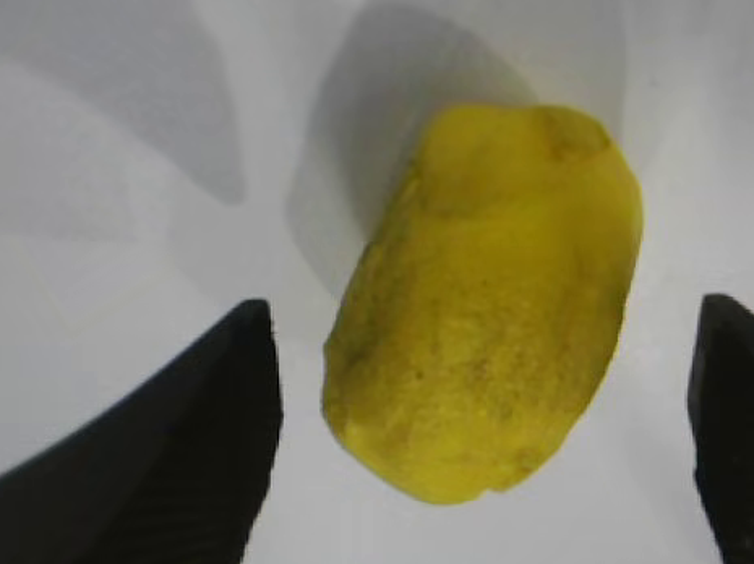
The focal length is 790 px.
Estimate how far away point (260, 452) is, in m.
0.109
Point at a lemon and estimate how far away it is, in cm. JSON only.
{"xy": [485, 300], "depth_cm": 11.5}
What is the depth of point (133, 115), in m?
0.143
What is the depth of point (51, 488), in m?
0.072
